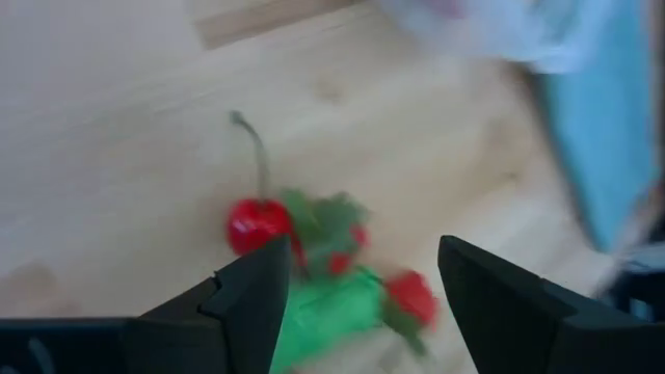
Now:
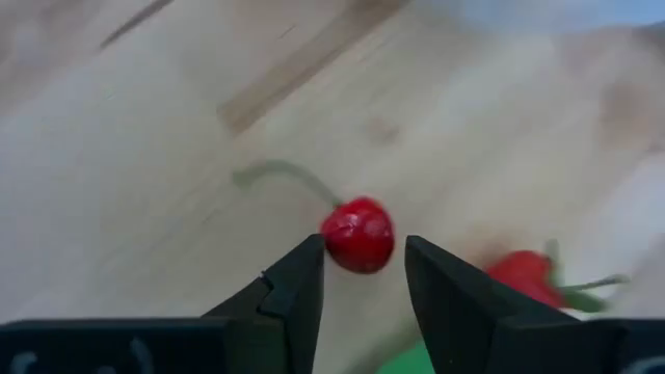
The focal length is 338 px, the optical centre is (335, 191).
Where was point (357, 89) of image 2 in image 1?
[316, 49]
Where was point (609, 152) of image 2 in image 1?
[487, 164]
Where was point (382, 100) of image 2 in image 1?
[334, 65]
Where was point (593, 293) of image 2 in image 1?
hidden
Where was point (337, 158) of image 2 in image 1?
[287, 99]
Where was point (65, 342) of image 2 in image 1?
on the gripper
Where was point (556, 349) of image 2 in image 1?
on the gripper
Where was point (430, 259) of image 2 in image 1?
on the gripper
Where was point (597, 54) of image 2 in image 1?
[492, 88]
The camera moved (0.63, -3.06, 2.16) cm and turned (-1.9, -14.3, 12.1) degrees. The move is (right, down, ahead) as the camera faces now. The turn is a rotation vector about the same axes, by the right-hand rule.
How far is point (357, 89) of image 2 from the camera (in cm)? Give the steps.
Match in image 1: (316, 49)
Lens distortion: small
Without the rotation = (316, 49) rotated by (1.9, 14.3, -12.1) degrees = (369, 33)
Disparity in y = 33 - 89 = -56 px
Pixels from centre = 33 - 191 = -158 px
Depth = (focal length × move down - pixels from centre × move ahead) / disparity = (338 × (-3.06) - (-158) × 2.16) / (-56) = (-1034.28 - (-341.28)) / (-56) = -693 / (-56) = 12.4 cm
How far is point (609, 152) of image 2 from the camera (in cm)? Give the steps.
Match in image 1: (487, 164)
Lens distortion: small
Without the rotation = (487, 164) rotated by (1.9, 14.3, -12.1) degrees = (592, 101)
Disparity in y = 101 - 152 = -51 px
Pixels from centre = 101 - 191 = -90 px
Depth = (focal length × move down - pixels from centre × move ahead) / disparity = (338 × (-3.06) - (-90) × 2.16) / (-51) = (-1034.28 - (-194.4)) / (-51) = -839.88 / (-51) = 16.5 cm
